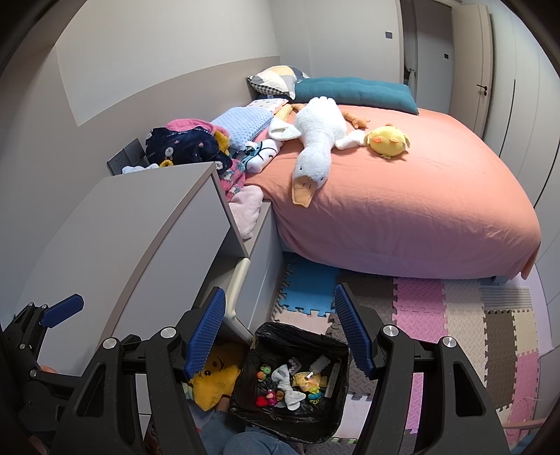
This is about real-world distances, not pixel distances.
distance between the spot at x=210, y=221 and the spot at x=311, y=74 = 106.2 inches
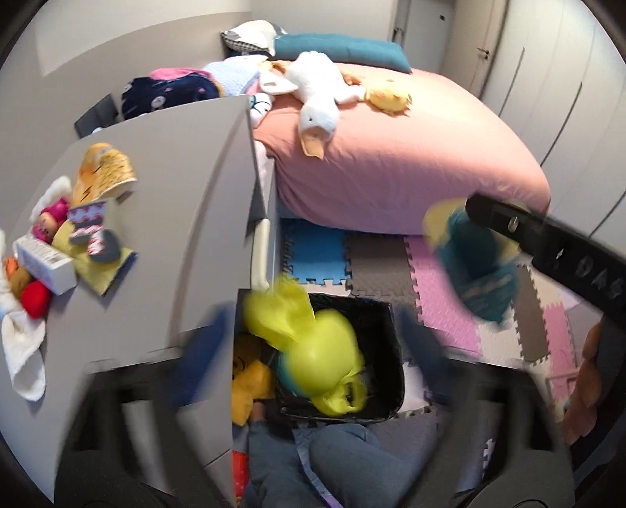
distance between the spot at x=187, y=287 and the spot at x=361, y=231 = 39.8 inches
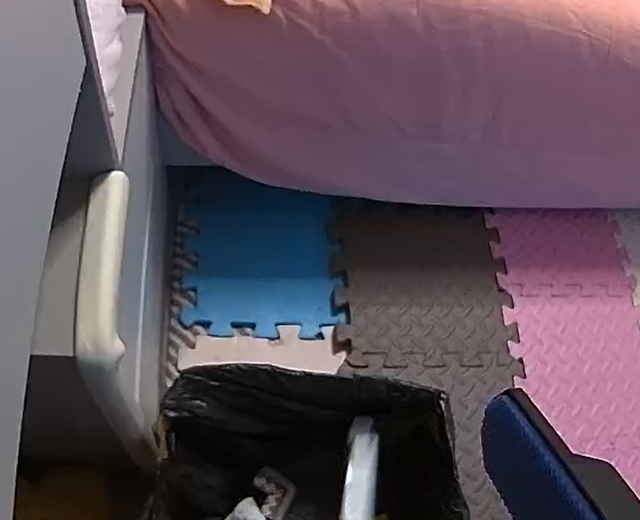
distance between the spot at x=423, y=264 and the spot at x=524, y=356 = 9.3 inches
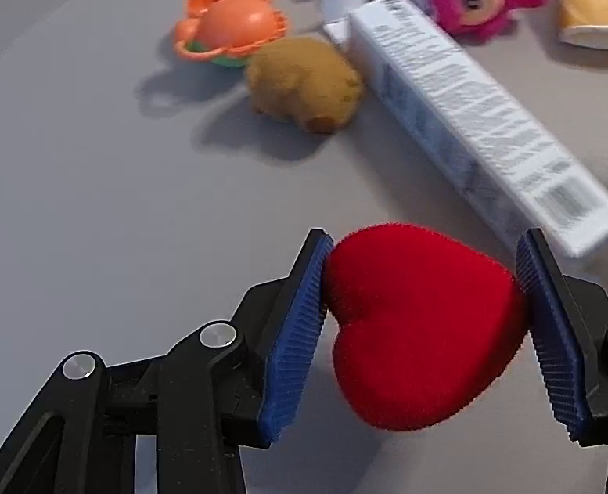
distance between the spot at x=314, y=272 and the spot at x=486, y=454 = 3.1 inches
